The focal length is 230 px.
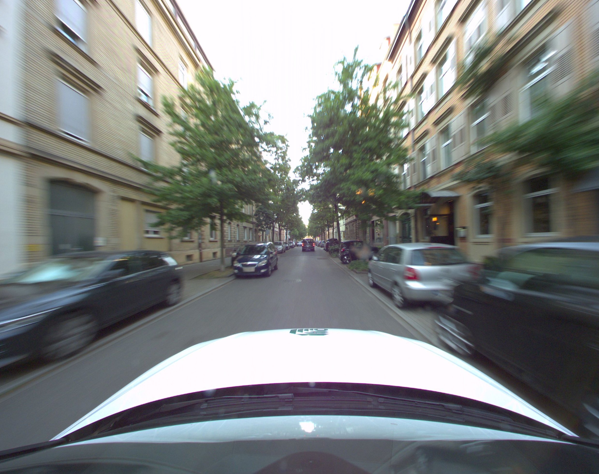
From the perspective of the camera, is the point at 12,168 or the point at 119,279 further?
the point at 12,168

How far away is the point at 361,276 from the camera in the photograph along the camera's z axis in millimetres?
9979

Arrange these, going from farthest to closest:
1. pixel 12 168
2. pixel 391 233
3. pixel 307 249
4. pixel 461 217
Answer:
pixel 307 249 > pixel 391 233 > pixel 461 217 > pixel 12 168

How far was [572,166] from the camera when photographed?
485 centimetres

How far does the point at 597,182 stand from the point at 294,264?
13.3m

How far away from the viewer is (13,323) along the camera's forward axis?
2904mm

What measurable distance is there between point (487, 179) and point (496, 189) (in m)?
0.53

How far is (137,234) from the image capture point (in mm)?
11636

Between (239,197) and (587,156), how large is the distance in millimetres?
11228

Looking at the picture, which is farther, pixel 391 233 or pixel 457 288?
pixel 391 233

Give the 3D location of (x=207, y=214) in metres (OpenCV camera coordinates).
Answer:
(-3.95, -0.95, 10.18)

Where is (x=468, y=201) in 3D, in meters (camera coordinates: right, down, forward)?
(7.04, -1.46, 9.53)

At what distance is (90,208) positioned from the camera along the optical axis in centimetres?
985

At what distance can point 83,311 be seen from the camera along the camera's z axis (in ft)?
12.0

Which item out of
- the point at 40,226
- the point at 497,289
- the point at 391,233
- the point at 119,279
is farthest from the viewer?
the point at 391,233

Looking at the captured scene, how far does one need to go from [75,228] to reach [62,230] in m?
0.52

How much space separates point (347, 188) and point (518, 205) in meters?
5.54

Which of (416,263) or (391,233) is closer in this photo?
(416,263)

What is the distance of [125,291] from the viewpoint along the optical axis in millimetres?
4377

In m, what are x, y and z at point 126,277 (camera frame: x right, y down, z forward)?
(-3.25, 0.76, 4.50)

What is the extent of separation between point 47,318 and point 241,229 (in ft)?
86.6

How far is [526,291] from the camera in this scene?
2074 mm

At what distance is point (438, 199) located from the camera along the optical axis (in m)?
11.8
